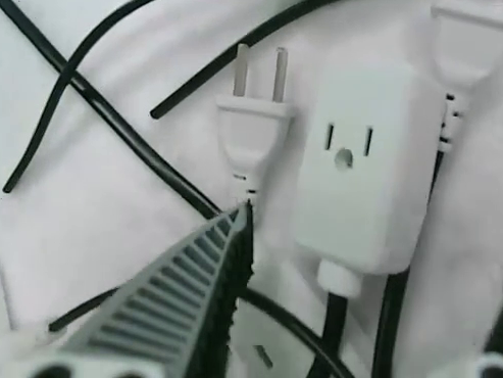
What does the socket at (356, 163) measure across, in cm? Best guess: 3.2 centimeters.
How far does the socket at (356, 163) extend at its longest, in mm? Best guess, 58 millimeters.
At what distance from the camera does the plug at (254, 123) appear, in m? Looks like 0.134 meters.
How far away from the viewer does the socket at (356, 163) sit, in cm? Looks like 11.1 centimeters.
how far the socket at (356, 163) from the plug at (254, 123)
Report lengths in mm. Just about 36 millimeters.
